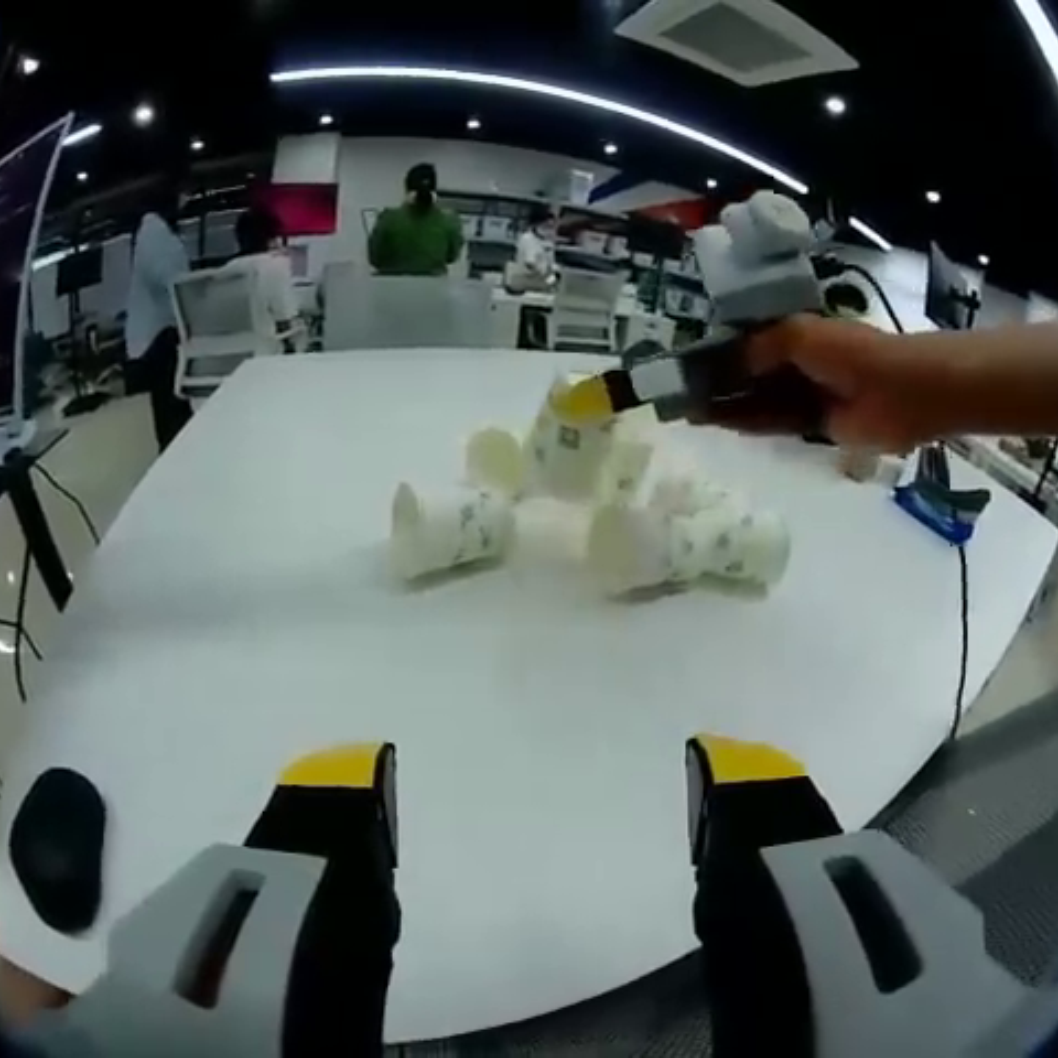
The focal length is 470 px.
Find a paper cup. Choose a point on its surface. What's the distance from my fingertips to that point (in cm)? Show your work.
Where the fingertips would meet: at (528, 709), depth: about 12.4 cm
Paper cup: at (461, 527), depth: about 34.4 cm
Forward = object depth - fingertip depth = 34.4 - 12.4 = 22.0 cm
Right of the fingertips: about -5.4 cm
Down from the fingertips: about -5.1 cm
Straight-line distance = sqrt(forward^2 + right^2 + down^2) = sqrt(22.0^2 + (-5.4)^2 + (-5.1)^2) = 23.2 cm
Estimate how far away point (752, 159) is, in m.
3.327
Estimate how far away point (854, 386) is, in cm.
19.5
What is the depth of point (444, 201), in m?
3.865
